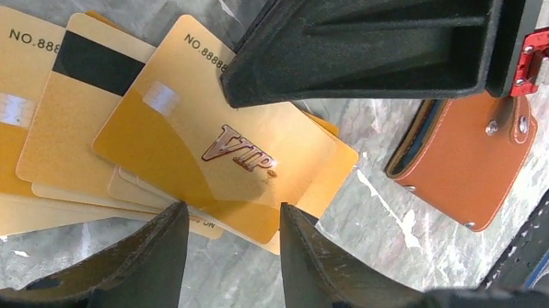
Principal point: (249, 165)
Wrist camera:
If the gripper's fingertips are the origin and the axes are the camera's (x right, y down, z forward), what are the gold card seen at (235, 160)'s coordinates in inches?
(0.0, -0.8, 0.1)

